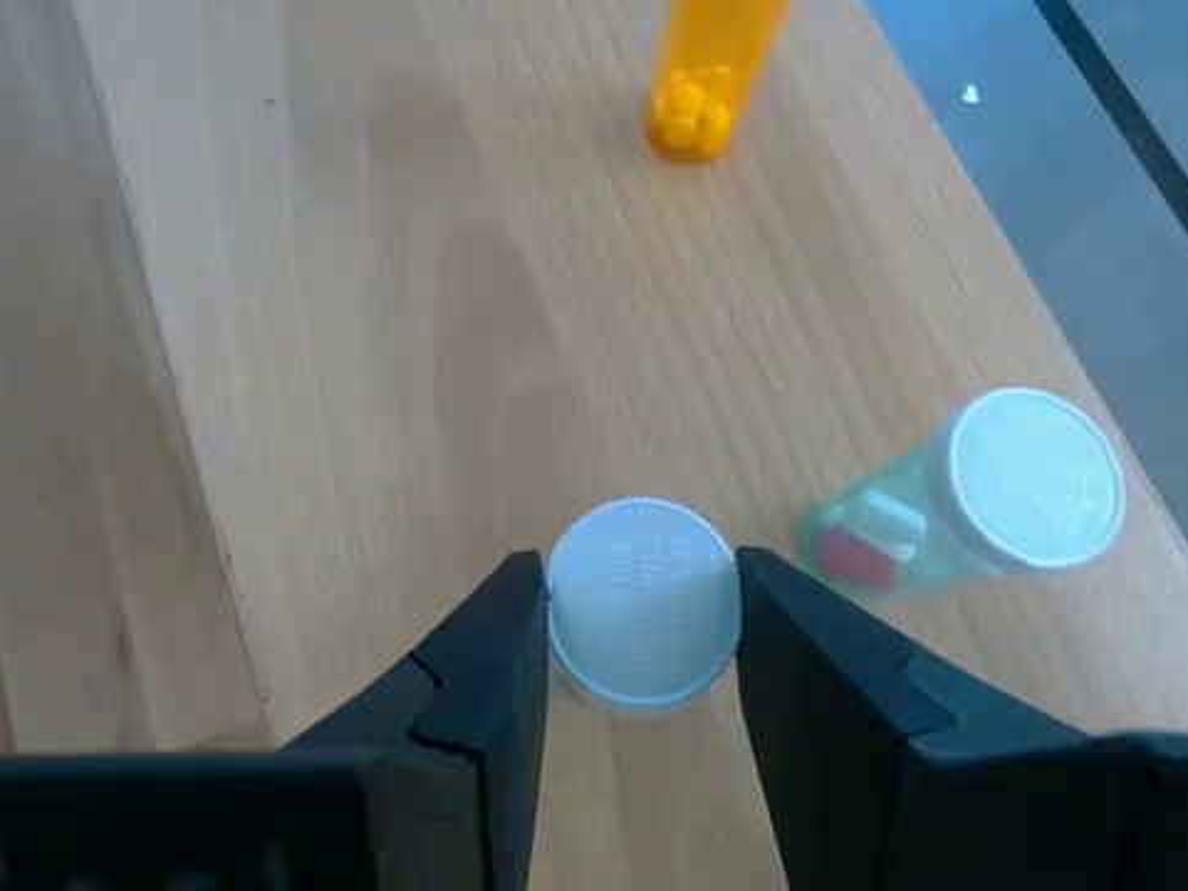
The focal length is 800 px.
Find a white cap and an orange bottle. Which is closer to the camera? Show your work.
White cap: at (642, 572), depth ≈ 9.9 cm
Orange bottle: at (696, 58), depth ≈ 17.5 cm
Comparison: 9.9 < 17.5
Closer to the camera: white cap
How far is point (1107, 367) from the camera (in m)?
1.273
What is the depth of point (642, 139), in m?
0.192
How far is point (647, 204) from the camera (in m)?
0.187
